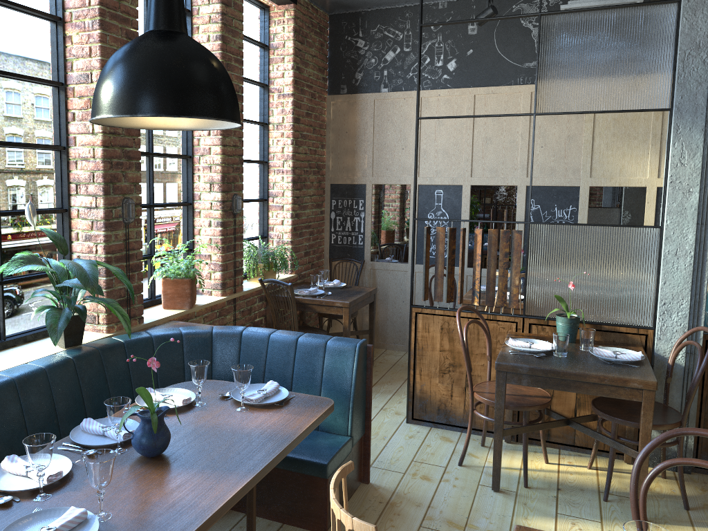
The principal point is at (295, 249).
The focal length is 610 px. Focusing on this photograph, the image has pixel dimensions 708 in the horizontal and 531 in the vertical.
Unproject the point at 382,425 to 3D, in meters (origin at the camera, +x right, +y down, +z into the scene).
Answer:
(0.59, 1.21, 4.19)

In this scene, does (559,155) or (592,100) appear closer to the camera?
(592,100)

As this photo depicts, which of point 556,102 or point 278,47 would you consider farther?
point 278,47

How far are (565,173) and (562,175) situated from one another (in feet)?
0.12

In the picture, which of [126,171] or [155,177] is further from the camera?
[155,177]

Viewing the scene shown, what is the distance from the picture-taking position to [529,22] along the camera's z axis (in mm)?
5295

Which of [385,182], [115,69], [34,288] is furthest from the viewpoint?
[385,182]

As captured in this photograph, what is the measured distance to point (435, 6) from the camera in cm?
561

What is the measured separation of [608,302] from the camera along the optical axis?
3.67m

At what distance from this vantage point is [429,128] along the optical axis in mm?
5721

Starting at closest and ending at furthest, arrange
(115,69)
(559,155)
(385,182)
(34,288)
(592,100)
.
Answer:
(115,69)
(34,288)
(592,100)
(559,155)
(385,182)

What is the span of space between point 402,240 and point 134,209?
10.4 feet

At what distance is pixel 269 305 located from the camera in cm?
485

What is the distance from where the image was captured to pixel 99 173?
3283 millimetres

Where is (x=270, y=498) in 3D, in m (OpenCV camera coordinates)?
(-0.12, 1.22, 3.00)

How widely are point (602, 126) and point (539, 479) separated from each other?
3.11 m

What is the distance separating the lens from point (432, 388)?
4146 millimetres

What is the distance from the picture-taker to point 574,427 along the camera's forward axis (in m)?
3.41

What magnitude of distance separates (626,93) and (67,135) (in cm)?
318

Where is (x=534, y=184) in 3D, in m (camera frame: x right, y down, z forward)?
(2.10, -0.57, 5.39)

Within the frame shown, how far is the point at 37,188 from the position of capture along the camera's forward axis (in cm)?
323

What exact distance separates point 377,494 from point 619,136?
12.1 feet

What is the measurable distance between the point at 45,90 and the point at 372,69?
11.4 ft
